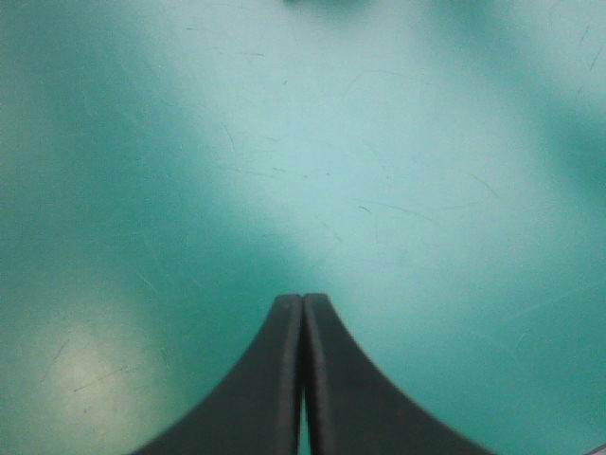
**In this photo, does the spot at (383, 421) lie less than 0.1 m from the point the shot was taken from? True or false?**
True.

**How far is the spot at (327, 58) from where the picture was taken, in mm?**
300 mm.

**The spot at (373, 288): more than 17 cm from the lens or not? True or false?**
True.

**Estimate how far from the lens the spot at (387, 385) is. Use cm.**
7.7 cm.

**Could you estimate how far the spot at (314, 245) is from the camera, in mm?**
292 mm.

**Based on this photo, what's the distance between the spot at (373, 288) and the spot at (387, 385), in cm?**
21.8 cm.

